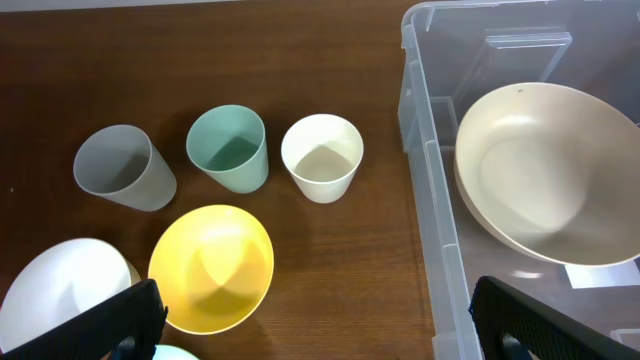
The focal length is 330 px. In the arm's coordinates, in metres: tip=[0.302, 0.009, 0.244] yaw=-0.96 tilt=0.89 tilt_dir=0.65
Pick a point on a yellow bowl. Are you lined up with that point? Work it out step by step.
Yellow bowl: at (212, 258)
Going straight down, the gripper lands at: (330, 320)
Gap right in the image ≈ -0.127 m
Gap up in the image ≈ 0.061 m
Image right, in the arm's axes = (cos(yaw), sin(yaw)) = (cos(-0.96), sin(-0.96)) = (0.574, -0.819)
Image up, in the arm's axes = (-sin(yaw), cos(yaw)) = (0.819, 0.574)
Move = gap right × image right + gap up × image up = -0.127 × (0.574, -0.819) + 0.061 × (0.819, 0.574) = (-0.023, 0.139) m
Target = tip + move = (0.302, 0.009) + (-0.023, 0.139) = (0.279, 0.148) m
Length of the move = √((-0.023)² + 0.139²) = 0.141 m
Lined up (within 0.02 m)? 0.141 ≥ 0.02, so no
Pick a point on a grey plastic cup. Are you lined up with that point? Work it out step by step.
Grey plastic cup: at (123, 174)
Going straight down, the gripper lands at: (330, 320)
Gap right in the image ≈ -0.230 m
Gap up in the image ≈ 0.146 m
Image right, in the arm's axes = (cos(yaw), sin(yaw)) = (cos(-0.96), sin(-0.96)) = (0.574, -0.819)
Image up, in the arm's axes = (-sin(yaw), cos(yaw)) = (0.819, 0.574)
Move = gap right × image right + gap up × image up = -0.230 × (0.574, -0.819) + 0.146 × (0.819, 0.574) = (-0.012, 0.272) m
Target = tip + move = (0.302, 0.009) + (-0.012, 0.272) = (0.290, 0.281) m
Length of the move = √((-0.012)² + 0.272²) = 0.272 m
Lined up (within 0.02 m)? 0.272 ≥ 0.02, so no
